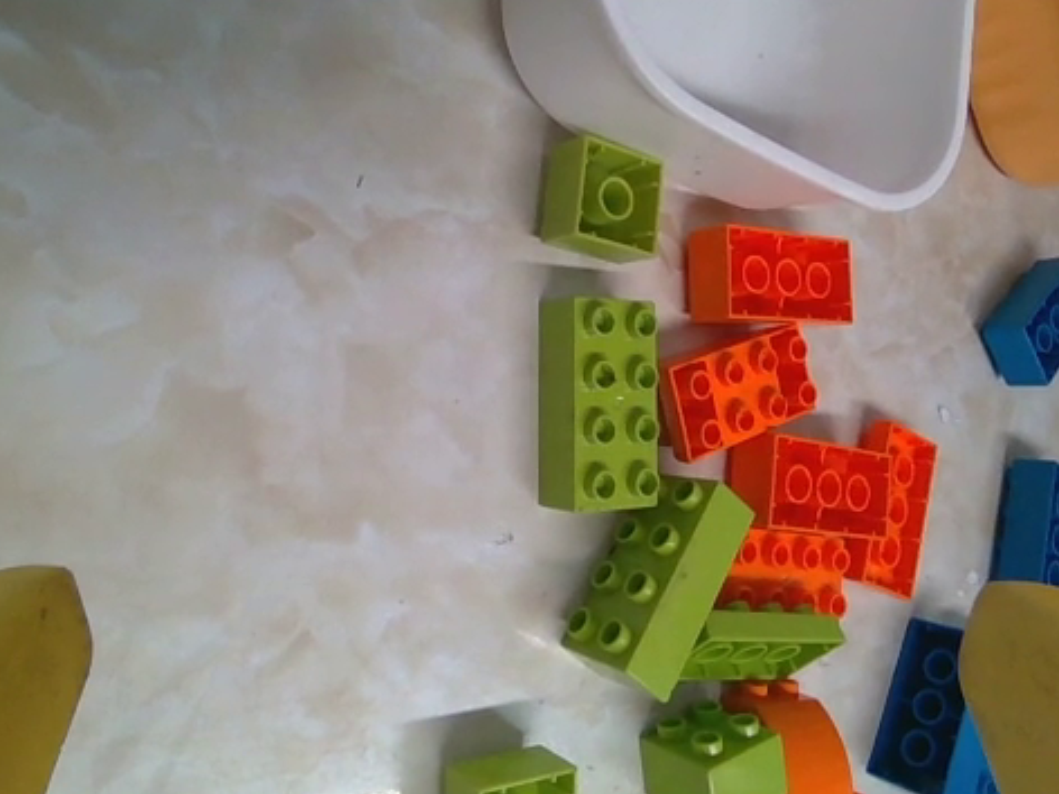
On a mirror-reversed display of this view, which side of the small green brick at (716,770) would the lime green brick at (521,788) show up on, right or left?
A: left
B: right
B
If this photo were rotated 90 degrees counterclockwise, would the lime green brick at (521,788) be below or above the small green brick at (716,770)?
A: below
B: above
A
